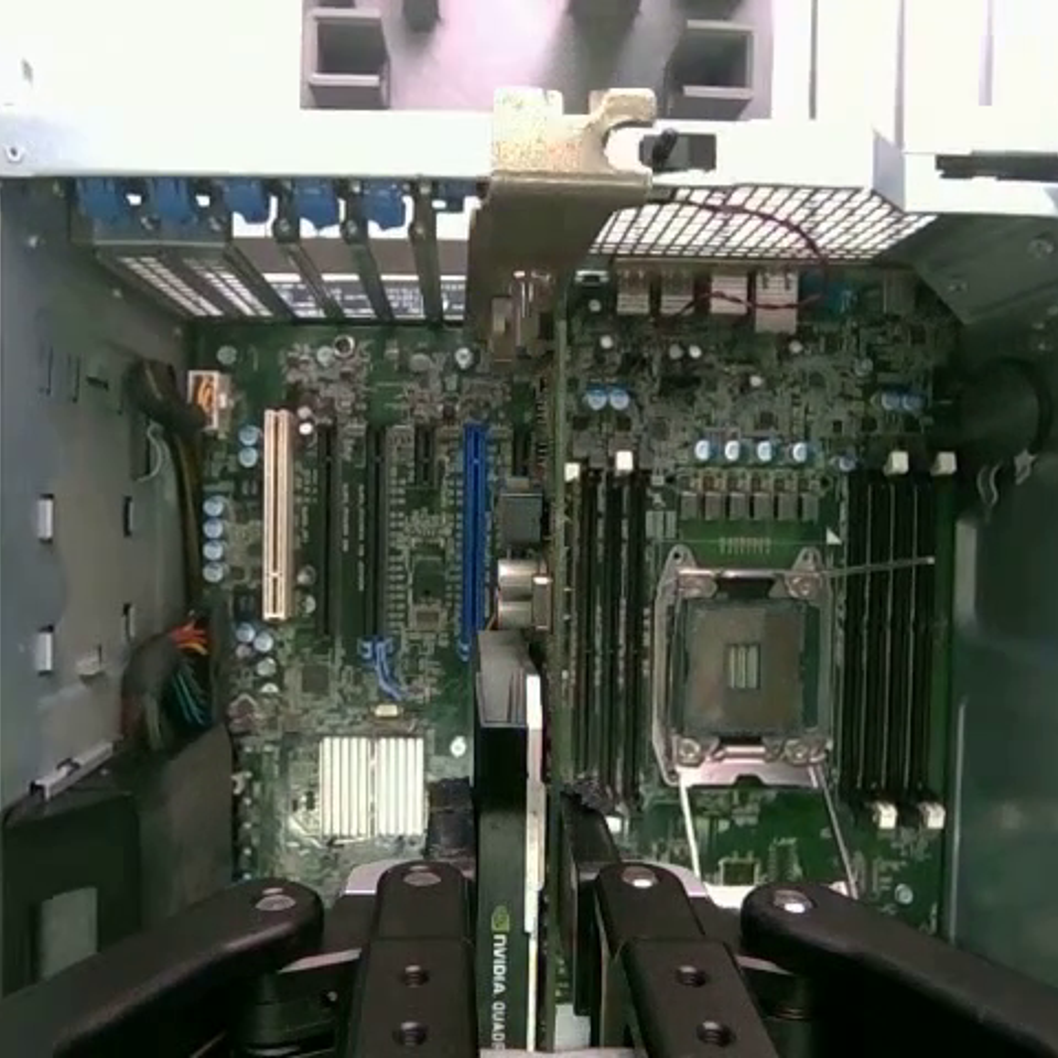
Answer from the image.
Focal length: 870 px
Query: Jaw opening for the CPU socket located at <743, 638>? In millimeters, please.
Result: 76
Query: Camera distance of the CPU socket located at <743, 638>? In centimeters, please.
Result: 37.0
